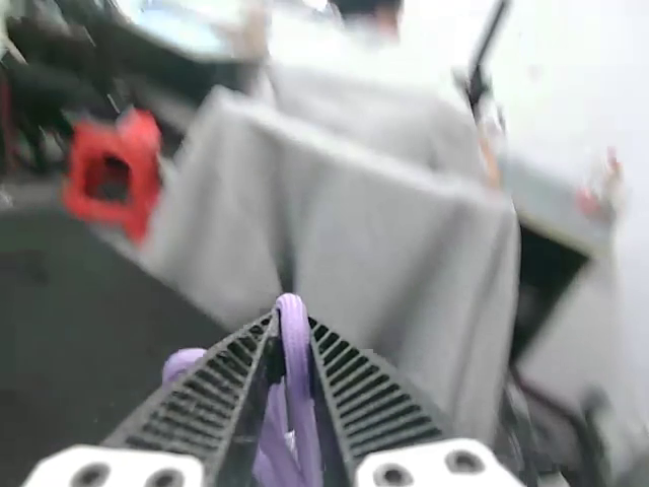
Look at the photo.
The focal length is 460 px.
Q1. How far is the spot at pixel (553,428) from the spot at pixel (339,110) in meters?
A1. It's about 1.49 m.

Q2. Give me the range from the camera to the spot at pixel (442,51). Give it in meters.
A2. That's 1.84 m.

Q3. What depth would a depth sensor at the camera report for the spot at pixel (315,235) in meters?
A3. Looks like 0.67 m.

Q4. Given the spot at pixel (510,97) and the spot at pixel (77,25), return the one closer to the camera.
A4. The spot at pixel (510,97) is nearer the lens.

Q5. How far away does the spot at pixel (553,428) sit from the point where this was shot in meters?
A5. Its depth is about 1.65 m.

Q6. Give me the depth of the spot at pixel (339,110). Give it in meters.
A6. Depth: 0.79 m.

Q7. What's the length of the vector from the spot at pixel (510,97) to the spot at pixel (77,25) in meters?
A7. 1.91 m

